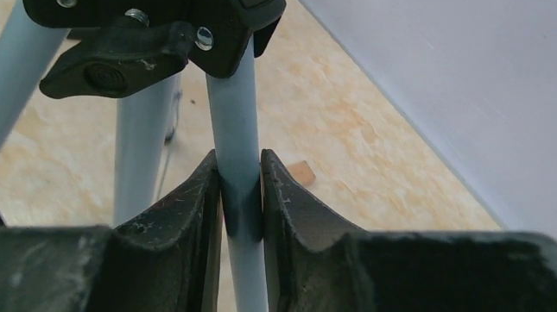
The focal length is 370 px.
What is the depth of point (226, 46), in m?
0.108
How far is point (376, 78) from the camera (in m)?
0.602
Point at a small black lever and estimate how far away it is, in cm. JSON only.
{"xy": [125, 57], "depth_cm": 10.2}
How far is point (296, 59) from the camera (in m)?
0.562
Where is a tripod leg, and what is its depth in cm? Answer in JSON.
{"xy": [28, 44], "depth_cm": 11.6}
